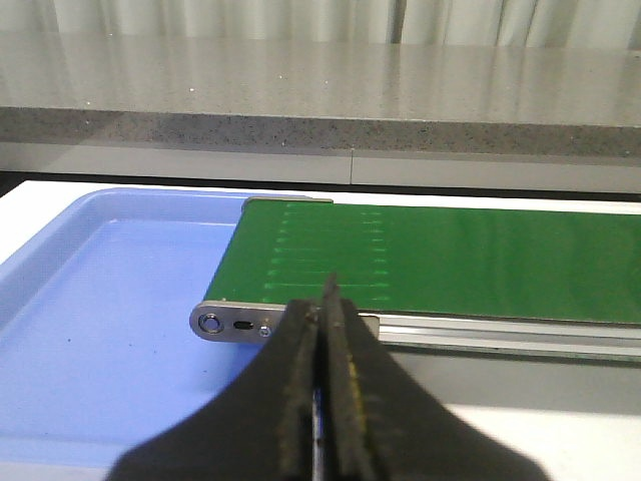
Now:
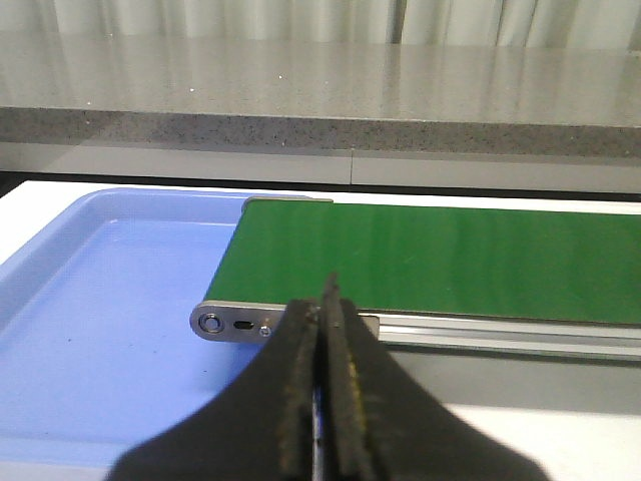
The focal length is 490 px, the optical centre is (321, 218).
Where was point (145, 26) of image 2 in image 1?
[145, 26]
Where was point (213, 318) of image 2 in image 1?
[213, 318]
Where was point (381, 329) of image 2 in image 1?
[381, 329]
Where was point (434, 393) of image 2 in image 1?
[434, 393]
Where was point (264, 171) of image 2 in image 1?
[264, 171]
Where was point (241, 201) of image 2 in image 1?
[241, 201]
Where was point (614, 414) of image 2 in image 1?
[615, 414]
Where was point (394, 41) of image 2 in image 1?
[394, 41]
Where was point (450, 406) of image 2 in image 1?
[450, 406]
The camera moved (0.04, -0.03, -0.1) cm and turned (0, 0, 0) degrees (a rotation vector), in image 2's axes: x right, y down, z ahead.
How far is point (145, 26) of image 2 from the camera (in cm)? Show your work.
Same point in image 1: (145, 26)
Lens distortion: small
Without the rotation = (145, 26) rotated by (0, 0, 0) degrees = (145, 26)
Disparity in x = 145 - 145 = 0 px, too small to triangulate
Estimated depth ~ 108.3 cm
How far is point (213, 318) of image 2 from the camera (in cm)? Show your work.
Same point in image 1: (213, 318)
Lens distortion: small
Without the rotation = (213, 318) rotated by (0, 0, 0) degrees = (213, 318)
Disparity in x = 213 - 213 = 0 px, too small to triangulate
Estimated depth ~ 30.3 cm
